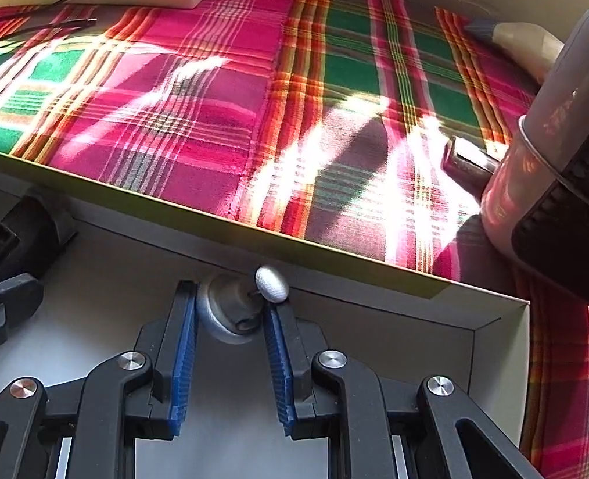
Tell me which of the spot at (x=528, y=143) and the small dark stick at (x=471, y=161) is more distant from the lens. the small dark stick at (x=471, y=161)
Please tell me the depth of the white knob at (x=239, y=307) as seen from the camera. approximately 4.3 inches
I want to know how far the spot at (x=480, y=145) is from the camera. approximately 7.9 inches
Compare the depth of the spot at (x=376, y=446) and the spot at (x=229, y=355). Which is farther? the spot at (x=229, y=355)
Guess how far the spot at (x=196, y=112) is from the lens. approximately 6.8 inches
